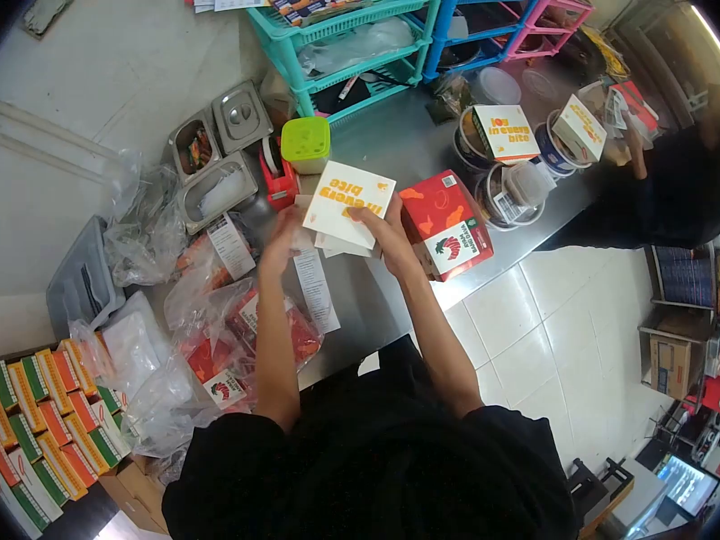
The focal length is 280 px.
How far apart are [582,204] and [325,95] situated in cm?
72.9

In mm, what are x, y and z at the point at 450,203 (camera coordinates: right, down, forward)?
(158, -118, 462)

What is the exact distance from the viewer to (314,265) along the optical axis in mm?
579

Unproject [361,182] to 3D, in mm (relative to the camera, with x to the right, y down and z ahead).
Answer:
(3, -129, 395)

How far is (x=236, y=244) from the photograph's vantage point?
1.656ft

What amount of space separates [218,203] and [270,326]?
13.02 inches

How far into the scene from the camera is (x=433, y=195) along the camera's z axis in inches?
18.13

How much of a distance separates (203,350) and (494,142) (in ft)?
2.148

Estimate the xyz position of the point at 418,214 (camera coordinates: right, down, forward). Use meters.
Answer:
(0.101, -0.095, 0.464)

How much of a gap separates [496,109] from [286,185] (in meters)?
0.436

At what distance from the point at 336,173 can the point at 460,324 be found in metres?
1.185

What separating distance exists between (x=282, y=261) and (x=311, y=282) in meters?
0.139

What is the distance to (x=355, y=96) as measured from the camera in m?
0.582

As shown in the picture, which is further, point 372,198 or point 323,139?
point 323,139

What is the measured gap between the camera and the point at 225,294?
455 mm

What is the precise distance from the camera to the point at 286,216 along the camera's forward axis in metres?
0.496

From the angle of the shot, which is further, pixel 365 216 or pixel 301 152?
pixel 301 152

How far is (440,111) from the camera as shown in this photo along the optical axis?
58.7cm

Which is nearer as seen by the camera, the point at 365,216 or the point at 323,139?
the point at 365,216

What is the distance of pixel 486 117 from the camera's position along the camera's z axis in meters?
0.406

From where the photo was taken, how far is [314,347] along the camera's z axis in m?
0.521
